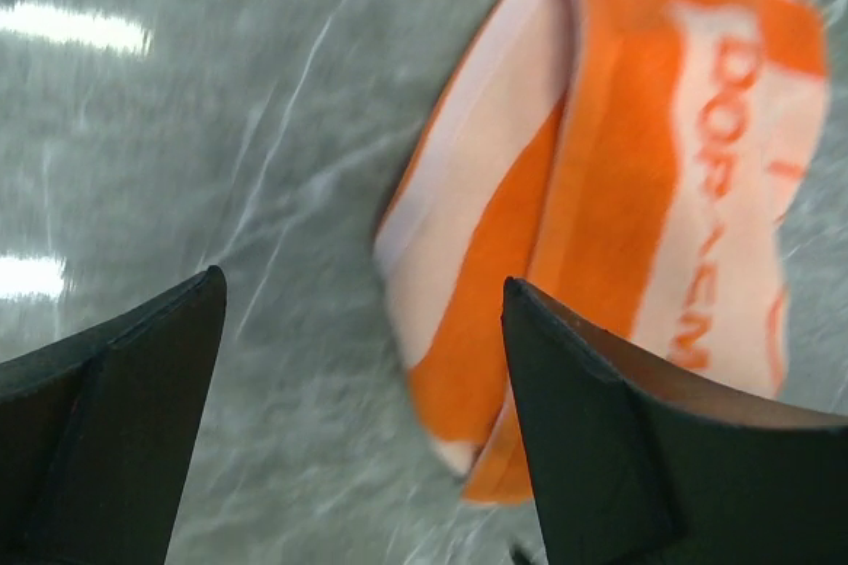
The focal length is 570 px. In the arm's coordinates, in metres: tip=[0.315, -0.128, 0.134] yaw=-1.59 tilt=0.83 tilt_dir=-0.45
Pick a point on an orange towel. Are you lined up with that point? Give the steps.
Orange towel: pixel (614, 150)
Going straight down, the gripper lands at: (263, 220)
Gap right in the picture ≈ 0.148 m
Gap up in the picture ≈ 0.033 m
Picture right, in the arm's axes = (cos(yaw), sin(yaw)) = (cos(-1.59), sin(-1.59)) = (-0.019, -1.000)
Picture up, in the arm's axes = (-sin(yaw), cos(yaw)) = (1.000, -0.019)
Move = gap right × picture right + gap up × picture up = 0.148 × (-0.019, -1.000) + 0.033 × (1.000, -0.019) = (0.030, -0.149) m
New position = tip + move = (0.315, -0.128) + (0.030, -0.149) = (0.345, -0.277) m
Length of the move = √(0.030² + (-0.149)²) = 0.152 m
Lined up (within 0.02 m)? 0.152 ≥ 0.02, so no
